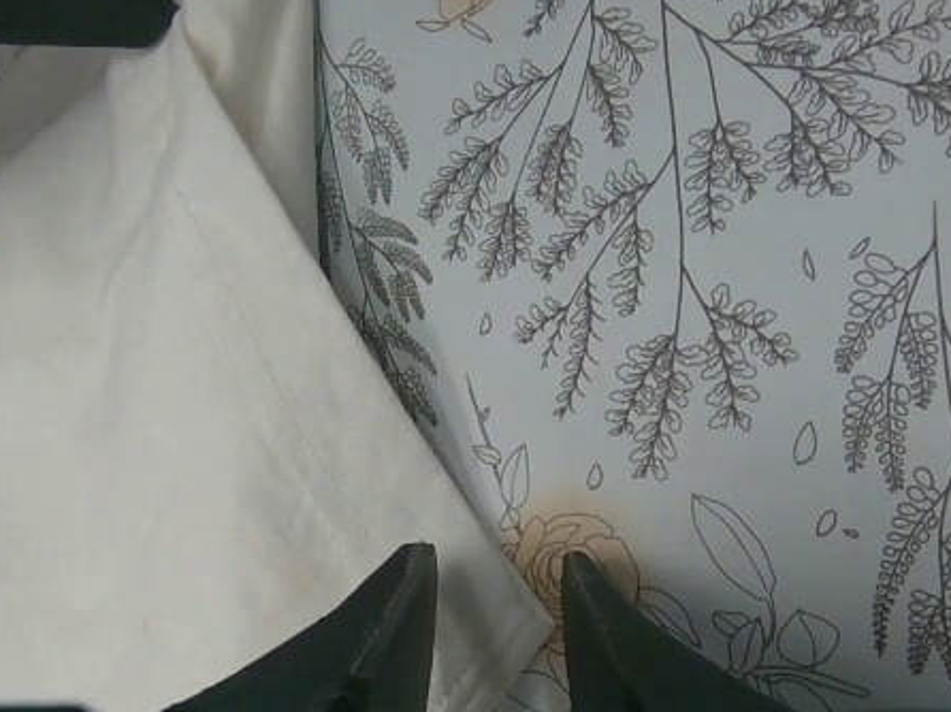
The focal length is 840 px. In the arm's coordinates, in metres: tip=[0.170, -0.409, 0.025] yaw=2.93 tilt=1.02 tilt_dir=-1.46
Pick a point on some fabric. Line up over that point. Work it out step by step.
Fabric: at (790, 273)
Spot straight below the gripper: (513, 562)
Error right in the image ≈ 0.050 m
Error up in the image ≈ 0.049 m
Image right, in the arm's axes = (cos(yaw), sin(yaw)) = (cos(2.93), sin(2.93)) = (-0.978, 0.210)
Image up, in the arm's axes = (-sin(yaw), cos(yaw)) = (-0.210, -0.978)
Move = error right × image right + error up × image up = 0.050 × (-0.978, 0.210) + 0.049 × (-0.210, -0.978) = (-0.059, -0.037) m
New position = tip + move = (0.170, -0.409) + (-0.059, -0.037) = (0.111, -0.446) m
Distance to move = √((-0.059)² + (-0.037)²) = 0.070 m
Lined up before moving (within 0.02 m)? 0.070 ≥ 0.02, so no
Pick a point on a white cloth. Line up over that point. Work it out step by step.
White cloth: at (160, 457)
Spot straight below the gripper: (513, 562)
Error right in the image ≈ -0.075 m
Error up in the image ≈ 0.021 m
Image right, in the arm's axes = (cos(yaw), sin(yaw)) = (cos(2.93), sin(2.93)) = (-0.978, 0.210)
Image up, in the arm's axes = (-sin(yaw), cos(yaw)) = (-0.210, -0.978)
Move = error right × image right + error up × image up = -0.075 × (-0.978, 0.210) + 0.021 × (-0.210, -0.978) = (0.069, -0.036) m
New position = tip + move = (0.170, -0.409) + (0.069, -0.036) = (0.239, -0.445) m
Distance to move = √(0.069² + (-0.036)²) = 0.078 m
Lined up before moving (within 0.02 m)? 0.078 ≥ 0.02, so no
